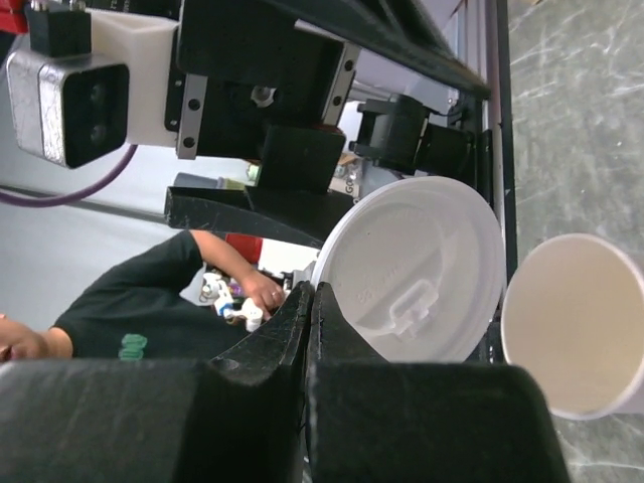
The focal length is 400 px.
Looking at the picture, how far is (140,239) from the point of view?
8.716ft

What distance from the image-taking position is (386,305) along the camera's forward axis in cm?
17.1

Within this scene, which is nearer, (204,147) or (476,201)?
(476,201)

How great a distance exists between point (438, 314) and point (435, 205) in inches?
2.08

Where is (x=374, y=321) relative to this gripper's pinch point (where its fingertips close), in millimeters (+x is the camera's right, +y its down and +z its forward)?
(25, 17, 21)

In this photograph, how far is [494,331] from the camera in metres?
0.404

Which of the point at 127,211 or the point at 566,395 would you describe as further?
the point at 127,211

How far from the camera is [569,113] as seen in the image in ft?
1.202

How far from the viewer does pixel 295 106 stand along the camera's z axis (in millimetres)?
225

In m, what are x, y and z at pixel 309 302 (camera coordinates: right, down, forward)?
(-0.006, 0.019, 0.119)

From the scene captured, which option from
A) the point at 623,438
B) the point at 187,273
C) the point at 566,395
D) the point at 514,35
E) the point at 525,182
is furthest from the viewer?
the point at 187,273

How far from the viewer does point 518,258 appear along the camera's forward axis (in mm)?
395

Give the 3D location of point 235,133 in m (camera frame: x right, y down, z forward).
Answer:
(-0.052, -0.059, 0.219)

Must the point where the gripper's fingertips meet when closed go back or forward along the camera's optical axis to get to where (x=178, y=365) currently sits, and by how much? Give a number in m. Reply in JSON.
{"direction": "back", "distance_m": 0.116}

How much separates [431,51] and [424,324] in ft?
0.379

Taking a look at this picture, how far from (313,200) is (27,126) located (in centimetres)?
13.7

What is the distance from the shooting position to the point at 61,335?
2.975 ft

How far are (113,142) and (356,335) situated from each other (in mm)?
154

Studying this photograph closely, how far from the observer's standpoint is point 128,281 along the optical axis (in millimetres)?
1065

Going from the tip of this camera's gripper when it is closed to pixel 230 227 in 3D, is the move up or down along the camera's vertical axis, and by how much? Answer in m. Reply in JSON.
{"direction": "up", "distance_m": 0.025}

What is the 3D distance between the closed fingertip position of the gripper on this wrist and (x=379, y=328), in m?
0.041

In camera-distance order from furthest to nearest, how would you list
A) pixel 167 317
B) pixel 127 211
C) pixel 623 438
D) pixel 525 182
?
pixel 127 211, pixel 167 317, pixel 525 182, pixel 623 438

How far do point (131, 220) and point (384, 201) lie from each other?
9.388 ft

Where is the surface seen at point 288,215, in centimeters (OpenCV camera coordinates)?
(-2.2, -1.2, 20.8)

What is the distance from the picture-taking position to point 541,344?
21.9cm

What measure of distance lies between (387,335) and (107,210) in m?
2.916

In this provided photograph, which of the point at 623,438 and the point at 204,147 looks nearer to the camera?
the point at 204,147
